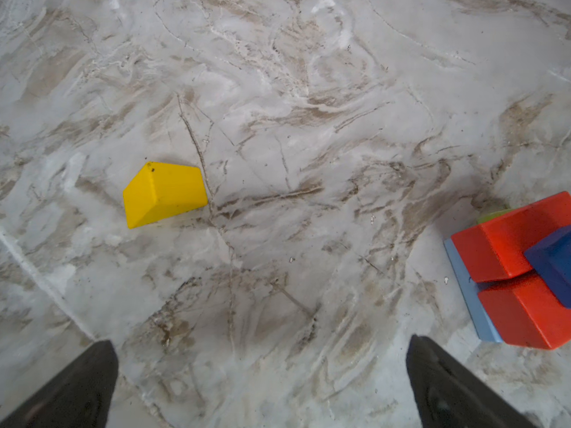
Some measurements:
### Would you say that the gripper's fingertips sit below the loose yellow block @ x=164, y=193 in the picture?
Yes.

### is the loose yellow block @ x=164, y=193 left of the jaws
yes

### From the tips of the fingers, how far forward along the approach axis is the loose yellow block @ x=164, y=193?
That'd be 11 cm.

